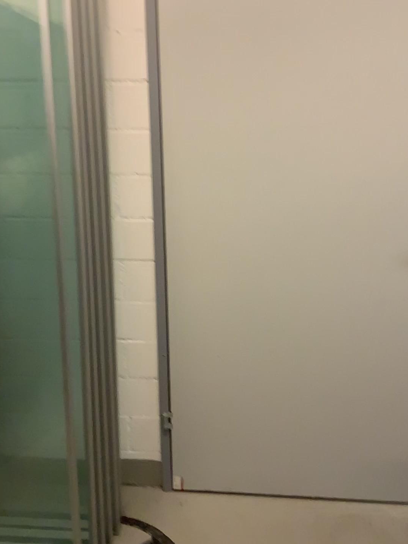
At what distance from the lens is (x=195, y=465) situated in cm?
230

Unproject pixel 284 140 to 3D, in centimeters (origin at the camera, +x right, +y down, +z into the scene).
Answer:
(25, -41, 188)

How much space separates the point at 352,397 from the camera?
2138 millimetres

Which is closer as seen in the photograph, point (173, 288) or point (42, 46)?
point (42, 46)

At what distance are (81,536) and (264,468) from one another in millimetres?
688

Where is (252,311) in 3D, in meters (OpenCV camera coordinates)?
(0.17, 0.13, 2.08)

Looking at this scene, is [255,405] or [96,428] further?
[255,405]

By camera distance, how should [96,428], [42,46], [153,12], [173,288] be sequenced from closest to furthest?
[42,46] < [153,12] < [96,428] < [173,288]

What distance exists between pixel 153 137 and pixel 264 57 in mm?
427

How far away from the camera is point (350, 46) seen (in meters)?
1.77

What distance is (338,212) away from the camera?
1.93 metres

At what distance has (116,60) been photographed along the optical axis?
1.86 m

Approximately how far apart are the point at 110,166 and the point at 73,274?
0.42m

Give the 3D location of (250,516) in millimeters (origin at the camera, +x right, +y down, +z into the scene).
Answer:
(162, 855, 2185)

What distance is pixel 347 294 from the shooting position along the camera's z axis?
6.62ft

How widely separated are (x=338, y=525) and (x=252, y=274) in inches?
36.0

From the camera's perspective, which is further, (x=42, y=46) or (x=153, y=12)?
(x=153, y=12)

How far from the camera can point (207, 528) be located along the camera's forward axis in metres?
2.14

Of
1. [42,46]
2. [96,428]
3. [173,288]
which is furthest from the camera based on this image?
[173,288]

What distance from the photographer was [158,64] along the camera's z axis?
1.85m

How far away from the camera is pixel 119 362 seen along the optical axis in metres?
2.21

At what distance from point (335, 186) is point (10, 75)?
43.5 inches

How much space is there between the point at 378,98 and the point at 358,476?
4.39ft
